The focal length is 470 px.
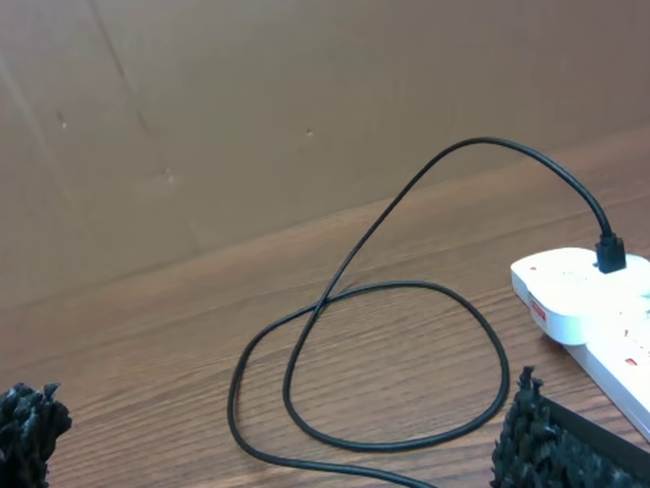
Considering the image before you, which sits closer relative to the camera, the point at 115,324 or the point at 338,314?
the point at 338,314

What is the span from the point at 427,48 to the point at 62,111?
449 millimetres

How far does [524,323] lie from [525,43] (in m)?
0.36

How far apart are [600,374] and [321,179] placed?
0.40 m

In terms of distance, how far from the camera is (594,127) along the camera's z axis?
23.54 inches

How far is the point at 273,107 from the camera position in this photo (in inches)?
22.33

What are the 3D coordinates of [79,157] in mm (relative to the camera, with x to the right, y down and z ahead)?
(-318, -112, 577)

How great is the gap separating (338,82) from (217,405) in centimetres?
38.8

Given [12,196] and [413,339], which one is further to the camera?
[12,196]

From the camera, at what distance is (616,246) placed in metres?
0.28

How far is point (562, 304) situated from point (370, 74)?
14.44 inches

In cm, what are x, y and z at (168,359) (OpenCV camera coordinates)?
(-15.2, 11.2, 44.3)

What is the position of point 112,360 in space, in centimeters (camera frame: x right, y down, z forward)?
(-22.1, 12.1, 46.7)

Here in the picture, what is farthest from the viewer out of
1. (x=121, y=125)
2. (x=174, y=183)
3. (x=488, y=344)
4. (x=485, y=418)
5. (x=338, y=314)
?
(x=174, y=183)

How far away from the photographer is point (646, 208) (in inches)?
17.43

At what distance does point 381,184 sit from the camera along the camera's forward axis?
61.8cm

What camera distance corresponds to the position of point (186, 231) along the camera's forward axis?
630 millimetres

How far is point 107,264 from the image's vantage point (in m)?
0.64

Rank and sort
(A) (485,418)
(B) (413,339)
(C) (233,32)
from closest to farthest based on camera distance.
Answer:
(A) (485,418) → (B) (413,339) → (C) (233,32)

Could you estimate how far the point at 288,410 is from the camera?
344mm

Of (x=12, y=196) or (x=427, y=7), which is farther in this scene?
(x=12, y=196)

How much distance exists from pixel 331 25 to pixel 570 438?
0.53 m

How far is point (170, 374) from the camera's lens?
0.42 m
